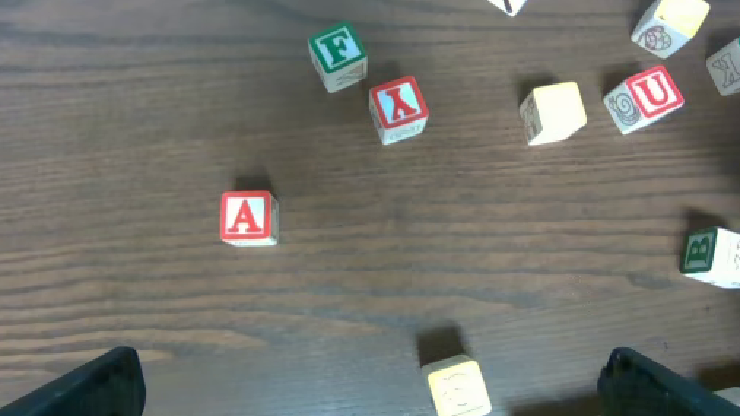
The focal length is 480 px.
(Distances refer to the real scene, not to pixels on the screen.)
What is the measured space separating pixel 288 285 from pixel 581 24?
286 millimetres

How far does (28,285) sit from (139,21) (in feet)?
0.658

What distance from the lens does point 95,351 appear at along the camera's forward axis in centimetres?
30.2

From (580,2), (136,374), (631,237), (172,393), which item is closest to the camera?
(136,374)

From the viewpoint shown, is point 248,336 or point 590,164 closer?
point 248,336

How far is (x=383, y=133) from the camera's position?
0.311 meters

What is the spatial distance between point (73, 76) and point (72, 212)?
100 millimetres

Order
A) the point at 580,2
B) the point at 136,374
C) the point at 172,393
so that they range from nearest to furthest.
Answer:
1. the point at 136,374
2. the point at 172,393
3. the point at 580,2

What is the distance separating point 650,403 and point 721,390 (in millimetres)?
301

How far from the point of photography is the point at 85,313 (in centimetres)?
30.6

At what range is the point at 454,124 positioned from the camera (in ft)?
1.098

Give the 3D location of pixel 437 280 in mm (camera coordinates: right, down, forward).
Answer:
(44, 48, 313)

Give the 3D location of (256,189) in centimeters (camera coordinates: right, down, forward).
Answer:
(-7.8, -1.3, 32.4)

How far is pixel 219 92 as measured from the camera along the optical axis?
33.7cm

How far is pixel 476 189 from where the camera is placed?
32.6 cm

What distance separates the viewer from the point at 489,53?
34.6 cm

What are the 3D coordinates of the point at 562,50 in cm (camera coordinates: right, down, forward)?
(14.2, -11.6, 34.7)

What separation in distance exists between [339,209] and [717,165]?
10.53 inches

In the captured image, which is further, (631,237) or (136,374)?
(631,237)

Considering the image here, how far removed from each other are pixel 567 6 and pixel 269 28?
22.3cm

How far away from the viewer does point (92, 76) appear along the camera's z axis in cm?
33.8

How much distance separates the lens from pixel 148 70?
339mm

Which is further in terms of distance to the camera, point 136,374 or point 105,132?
point 105,132
